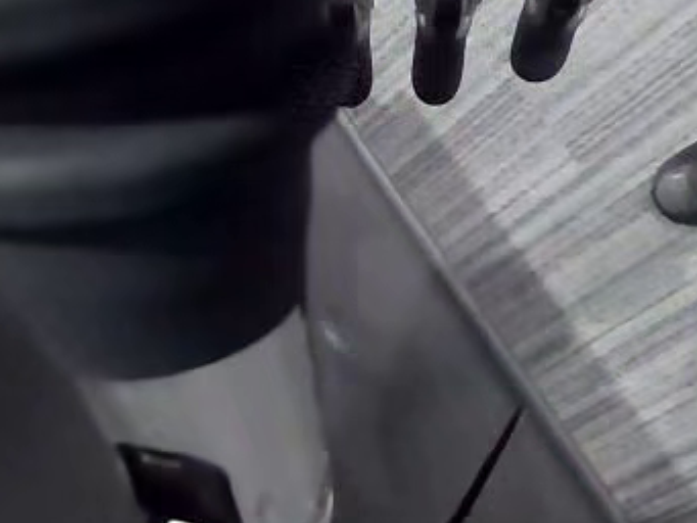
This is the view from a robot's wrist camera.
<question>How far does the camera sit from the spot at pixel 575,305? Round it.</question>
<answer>Approximately 0.59 m</answer>
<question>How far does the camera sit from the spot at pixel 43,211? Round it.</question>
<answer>Approximately 0.05 m</answer>
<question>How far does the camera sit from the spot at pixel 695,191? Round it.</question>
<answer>Approximately 0.54 m</answer>
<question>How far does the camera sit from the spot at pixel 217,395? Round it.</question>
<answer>Approximately 0.07 m</answer>
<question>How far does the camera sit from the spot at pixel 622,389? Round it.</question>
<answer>Approximately 0.58 m</answer>
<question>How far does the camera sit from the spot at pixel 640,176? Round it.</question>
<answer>Approximately 0.56 m</answer>
